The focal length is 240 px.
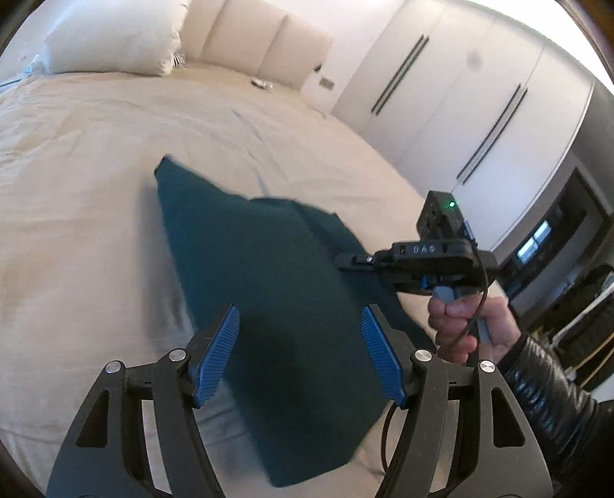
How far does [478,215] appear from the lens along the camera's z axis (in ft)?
4.98

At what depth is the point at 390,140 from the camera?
197.0 cm

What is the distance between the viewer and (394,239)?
0.52 meters

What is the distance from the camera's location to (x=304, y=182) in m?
0.50

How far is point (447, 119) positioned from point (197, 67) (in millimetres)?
1958

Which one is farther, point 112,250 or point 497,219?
point 497,219

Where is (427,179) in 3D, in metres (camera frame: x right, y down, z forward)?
(1.050, -0.593, 1.778)

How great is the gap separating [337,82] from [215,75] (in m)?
1.60

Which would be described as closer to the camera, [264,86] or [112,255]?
[112,255]

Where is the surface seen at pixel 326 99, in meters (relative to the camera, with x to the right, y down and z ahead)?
(0.248, -1.641, 2.240)

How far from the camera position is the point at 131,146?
30.6 centimetres

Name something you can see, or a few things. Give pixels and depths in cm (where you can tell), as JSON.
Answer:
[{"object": "wide bed", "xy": [114, 161], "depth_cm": 26.0}, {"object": "teal cloth", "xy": [261, 290]}, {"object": "white pillow", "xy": [114, 41]}, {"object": "padded headboard", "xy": [261, 41]}]

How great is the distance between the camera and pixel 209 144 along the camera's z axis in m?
0.43

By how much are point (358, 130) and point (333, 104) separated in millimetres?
503

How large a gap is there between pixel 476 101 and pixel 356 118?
1.26 meters

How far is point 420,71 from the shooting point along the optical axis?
1.59 meters

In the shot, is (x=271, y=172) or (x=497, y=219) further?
(x=497, y=219)

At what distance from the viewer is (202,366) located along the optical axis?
0.227 feet
